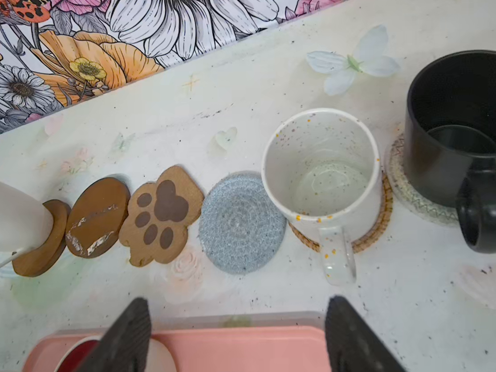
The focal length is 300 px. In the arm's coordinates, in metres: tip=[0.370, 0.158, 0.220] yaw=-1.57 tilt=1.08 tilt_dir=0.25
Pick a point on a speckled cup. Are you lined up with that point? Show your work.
Speckled cup: at (323, 165)
Going straight down, the gripper lands at: (336, 332)
Gap right in the picture ≈ 0.014 m (measured in the arm's xy plane; from this camera angle, the point appears left of the landing spot)
Gap up in the picture ≈ 0.140 m
Picture right, in the arm's axes = (cos(yaw), sin(yaw)) = (cos(-1.57), sin(-1.57)) = (0.001, -1.000)
Picture up, in the arm's axes = (-sin(yaw), cos(yaw)) = (1.000, 0.001)
Move = gap right × picture right + gap up × picture up = 0.014 × (0.001, -1.000) + 0.140 × (1.000, 0.001) = (0.140, -0.014) m
Goal = tip + move = (0.370, 0.158) + (0.140, -0.014) = (0.510, 0.144) m
Distance to move = √(0.140² + (-0.014)²) = 0.141 m
Lined up (within 0.02 m)? 0.141 ≥ 0.02, so no
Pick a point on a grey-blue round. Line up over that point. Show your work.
Grey-blue round: at (241, 225)
Going straight down, the gripper lands at: (336, 332)
Gap right in the picture ≈ -0.085 m
Gap up in the picture ≈ 0.097 m
Picture right, in the arm's axes = (cos(yaw), sin(yaw)) = (cos(-1.57), sin(-1.57)) = (0.001, -1.000)
Picture up, in the arm's axes = (-sin(yaw), cos(yaw)) = (1.000, 0.001)
Move = gap right × picture right + gap up × picture up = -0.085 × (0.001, -1.000) + 0.097 × (1.000, 0.001) = (0.097, 0.085) m
Goal = tip + move = (0.370, 0.158) + (0.097, 0.085) = (0.467, 0.243) m
Distance to move = √(0.097² + 0.085²) = 0.129 m
Lined up to begin with (within 0.02 m)? 0.129 ≥ 0.02, so no
